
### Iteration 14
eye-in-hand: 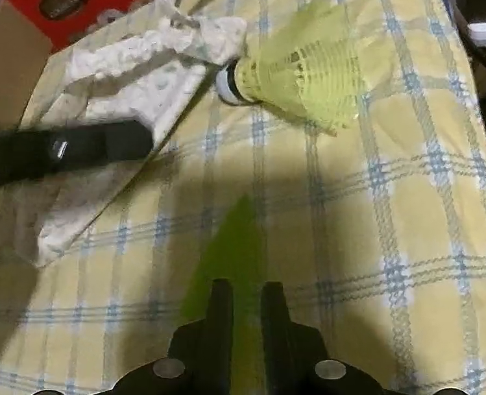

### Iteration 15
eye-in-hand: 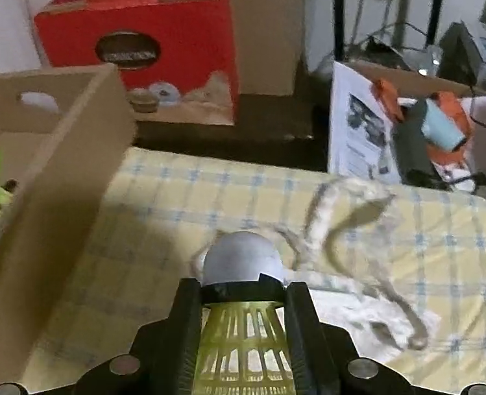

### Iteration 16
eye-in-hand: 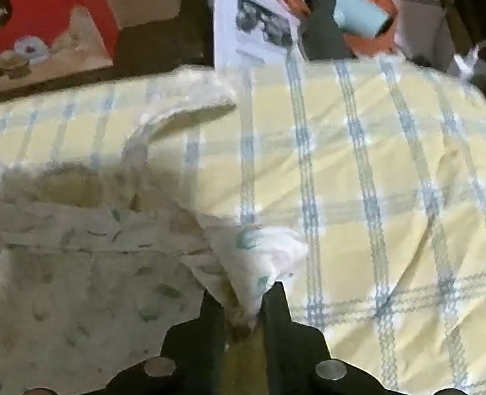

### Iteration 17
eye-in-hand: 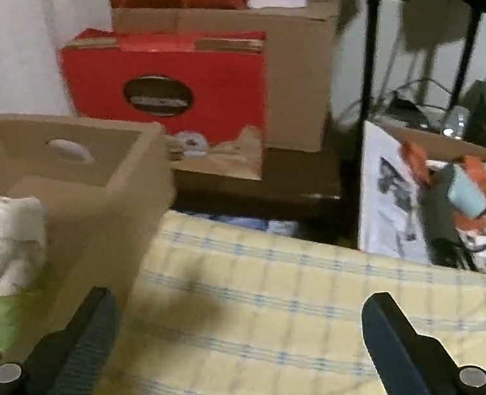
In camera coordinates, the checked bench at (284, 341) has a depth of 11.6 inches.
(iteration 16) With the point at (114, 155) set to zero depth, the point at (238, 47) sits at 9.7 inches.
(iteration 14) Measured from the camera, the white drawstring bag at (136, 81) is 10.4 inches away.
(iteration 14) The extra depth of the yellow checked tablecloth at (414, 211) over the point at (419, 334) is 0.9 inches.
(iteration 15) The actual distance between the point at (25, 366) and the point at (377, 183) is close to 13.2 inches.
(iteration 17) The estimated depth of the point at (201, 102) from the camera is 23.1 inches.
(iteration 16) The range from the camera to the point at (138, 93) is 9.5 inches.
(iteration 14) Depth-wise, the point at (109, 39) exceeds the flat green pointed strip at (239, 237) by 6.7 inches.
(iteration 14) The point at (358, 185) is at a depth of 6.7 inches.
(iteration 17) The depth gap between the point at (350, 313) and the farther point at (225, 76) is 9.4 inches.
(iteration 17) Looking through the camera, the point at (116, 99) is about 24.0 inches away.
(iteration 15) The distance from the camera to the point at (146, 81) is 25.0 inches.
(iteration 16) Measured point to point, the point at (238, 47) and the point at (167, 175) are 12.3 inches apart.
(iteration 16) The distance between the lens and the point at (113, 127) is 9.0 inches.
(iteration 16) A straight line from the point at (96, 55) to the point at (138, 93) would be 14.0 inches long.
